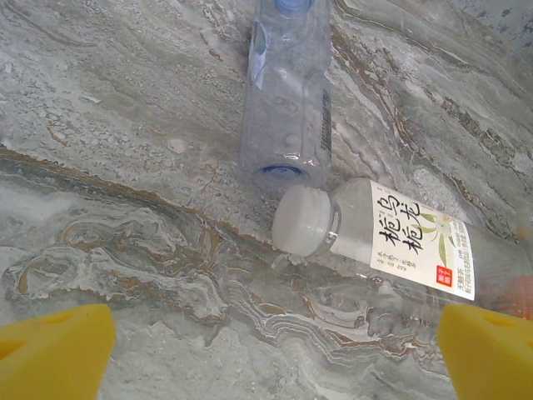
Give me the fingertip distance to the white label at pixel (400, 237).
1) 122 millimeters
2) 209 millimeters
1)
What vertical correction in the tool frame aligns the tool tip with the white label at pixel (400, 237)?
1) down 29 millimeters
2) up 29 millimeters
1)
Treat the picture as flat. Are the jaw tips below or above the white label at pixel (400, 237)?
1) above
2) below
2)
